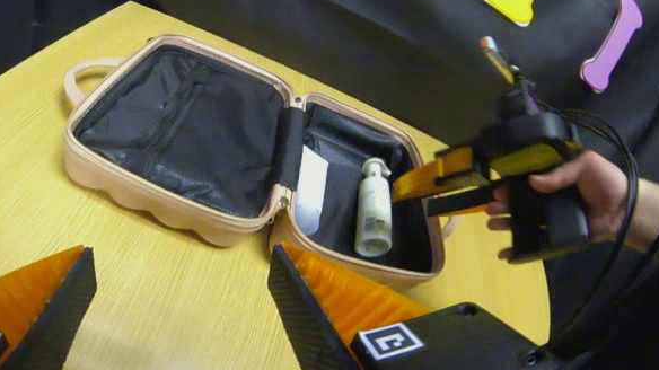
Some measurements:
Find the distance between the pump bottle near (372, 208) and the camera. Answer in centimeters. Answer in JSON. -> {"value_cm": 44.9}
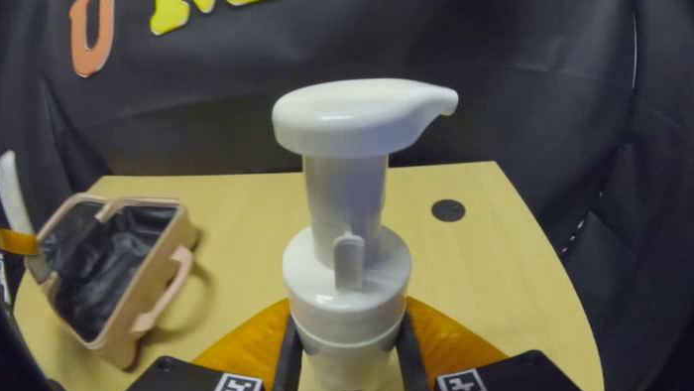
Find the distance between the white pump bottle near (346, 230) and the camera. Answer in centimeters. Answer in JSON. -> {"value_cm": 8.6}
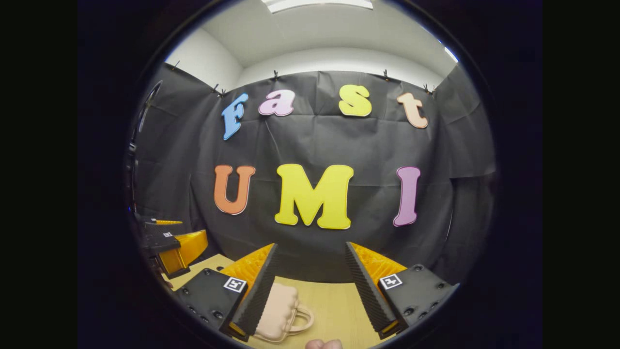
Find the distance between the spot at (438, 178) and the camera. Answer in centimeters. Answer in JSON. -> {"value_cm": 56.5}
